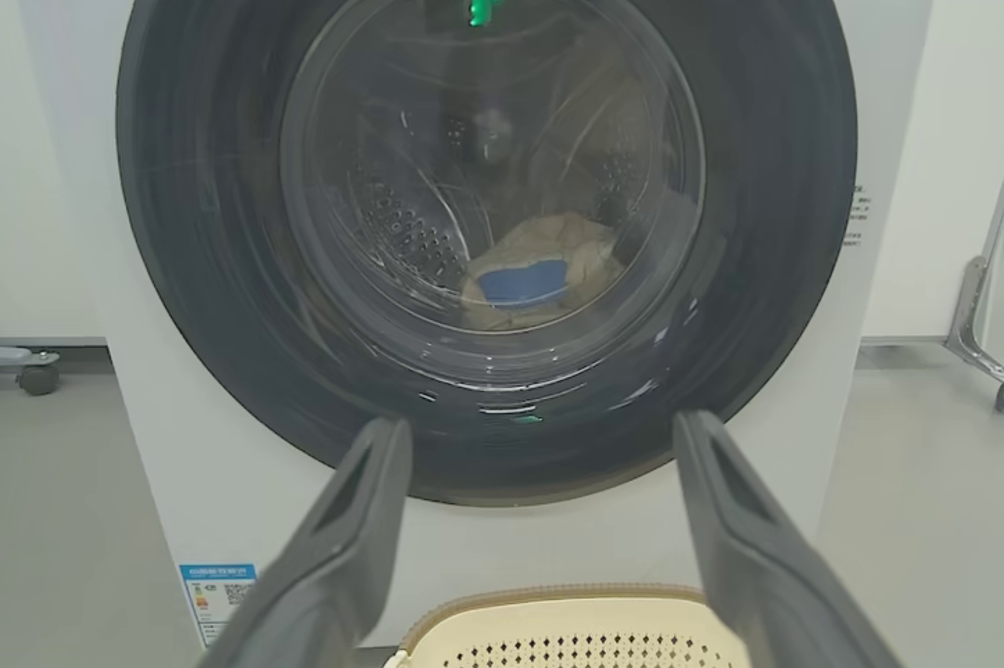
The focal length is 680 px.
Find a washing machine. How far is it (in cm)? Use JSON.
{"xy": [476, 75], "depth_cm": 47.0}
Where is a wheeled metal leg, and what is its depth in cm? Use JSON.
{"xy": [963, 338], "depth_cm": 124.9}
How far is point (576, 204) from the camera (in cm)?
52.3
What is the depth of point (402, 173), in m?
0.512
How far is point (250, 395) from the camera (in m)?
0.479
